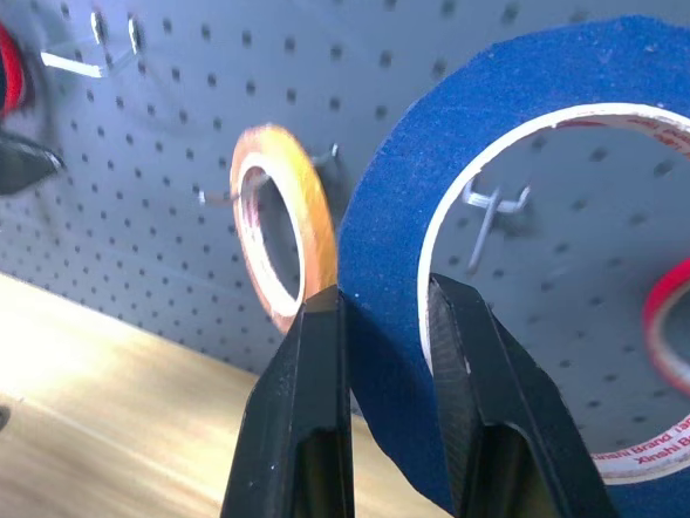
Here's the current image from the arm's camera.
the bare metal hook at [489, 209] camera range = 23 centimeters.
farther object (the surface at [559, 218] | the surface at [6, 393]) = The surface at [6, 393].
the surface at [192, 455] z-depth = 35 centimeters.
